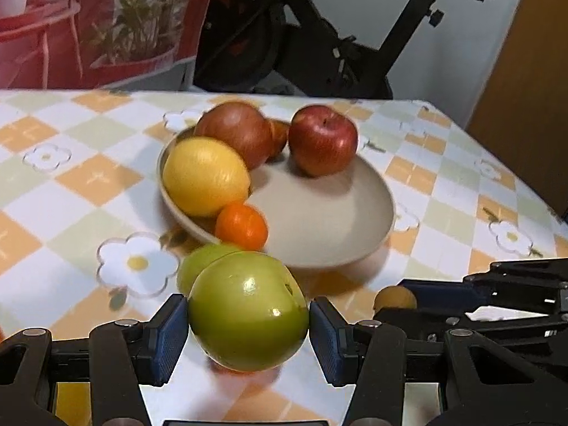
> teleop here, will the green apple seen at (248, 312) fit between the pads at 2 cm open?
No
